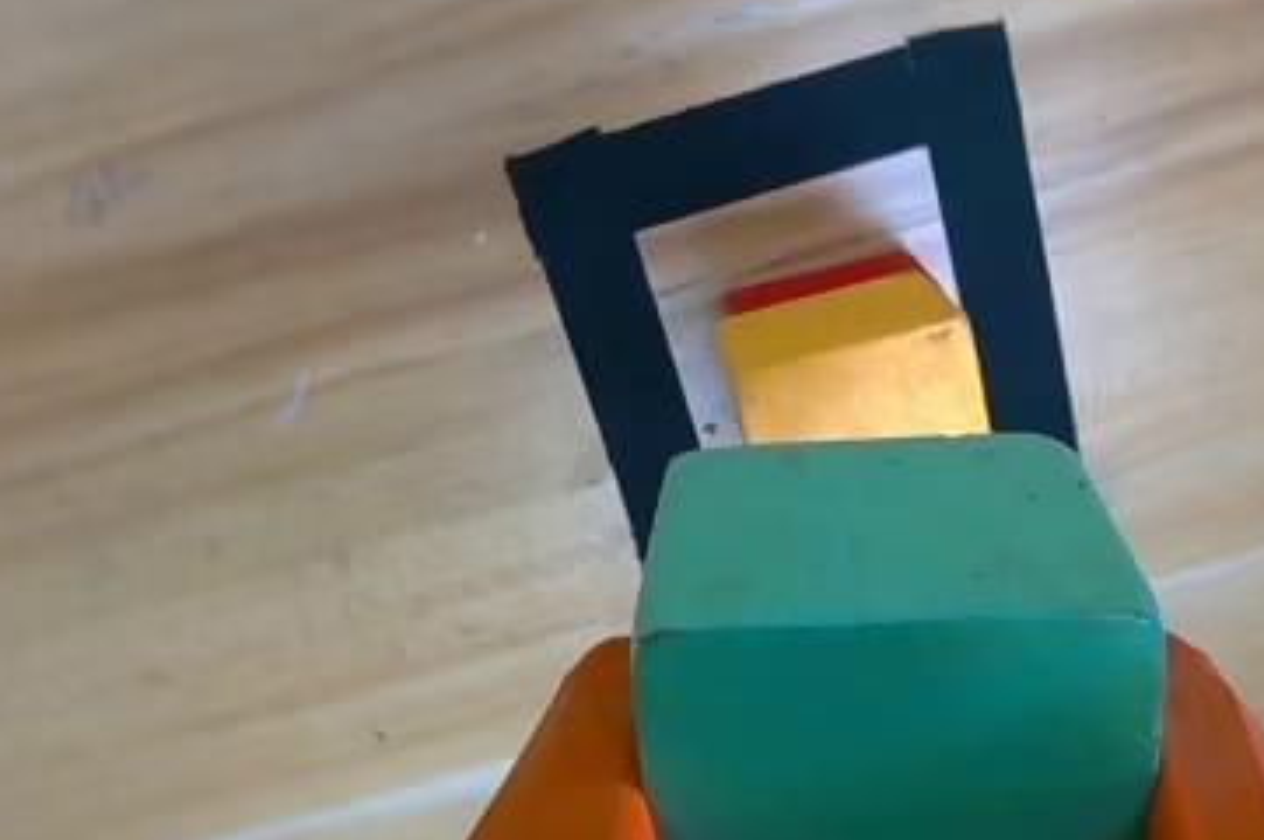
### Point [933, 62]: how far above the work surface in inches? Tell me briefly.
Measured up from the work surface, point [933, 62] is at 0.0 in.

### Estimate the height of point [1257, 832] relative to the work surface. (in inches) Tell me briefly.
Measured up from the work surface, point [1257, 832] is at 8.0 in.

